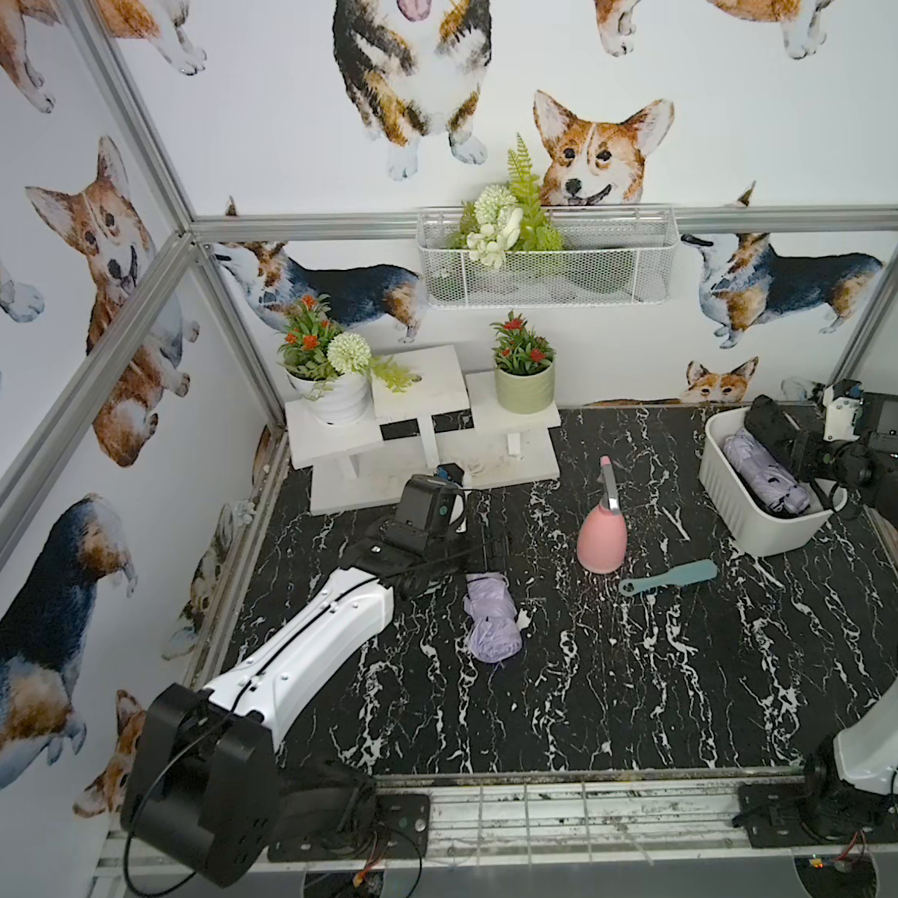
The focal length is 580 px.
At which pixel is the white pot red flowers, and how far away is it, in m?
(331, 366), 0.897 m
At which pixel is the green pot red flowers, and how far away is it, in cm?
(524, 363), 92.7 cm
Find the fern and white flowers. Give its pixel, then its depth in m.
(500, 221), 0.807 m
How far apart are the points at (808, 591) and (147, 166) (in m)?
1.212
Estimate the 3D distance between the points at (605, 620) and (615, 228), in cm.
63.1
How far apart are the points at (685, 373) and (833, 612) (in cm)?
54.1
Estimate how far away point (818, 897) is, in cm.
69.9
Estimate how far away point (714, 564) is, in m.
0.996
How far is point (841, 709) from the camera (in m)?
0.848
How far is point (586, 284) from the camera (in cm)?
98.5
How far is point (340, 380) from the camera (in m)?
0.897
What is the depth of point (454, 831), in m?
0.758
